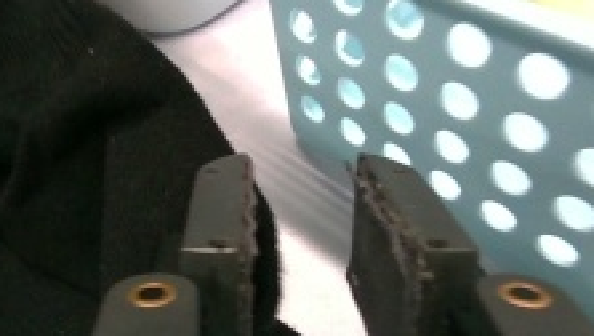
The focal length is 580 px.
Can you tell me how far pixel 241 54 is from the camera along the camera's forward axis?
0.225 meters

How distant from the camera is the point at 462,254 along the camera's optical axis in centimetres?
7.7

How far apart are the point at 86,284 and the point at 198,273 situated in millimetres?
98

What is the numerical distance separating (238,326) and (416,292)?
24mm

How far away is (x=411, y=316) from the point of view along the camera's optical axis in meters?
0.079

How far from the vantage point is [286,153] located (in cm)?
19.1

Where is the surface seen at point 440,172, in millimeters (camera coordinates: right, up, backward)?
(36, -1, -149)

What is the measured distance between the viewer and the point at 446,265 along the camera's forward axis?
0.077m

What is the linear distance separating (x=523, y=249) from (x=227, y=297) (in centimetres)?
9.7

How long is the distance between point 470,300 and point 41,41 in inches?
6.02

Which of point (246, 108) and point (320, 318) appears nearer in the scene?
point (320, 318)

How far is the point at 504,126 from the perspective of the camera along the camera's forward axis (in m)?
0.123

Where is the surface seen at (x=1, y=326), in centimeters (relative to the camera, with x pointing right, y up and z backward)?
(-7.7, -4.1, -14.5)

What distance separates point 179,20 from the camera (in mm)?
227

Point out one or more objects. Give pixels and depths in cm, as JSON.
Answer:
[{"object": "cloth", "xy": [19, 150], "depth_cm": 16.2}]

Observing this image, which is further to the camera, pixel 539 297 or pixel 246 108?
pixel 246 108

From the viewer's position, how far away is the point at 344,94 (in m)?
0.156

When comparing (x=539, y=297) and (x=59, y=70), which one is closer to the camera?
(x=539, y=297)
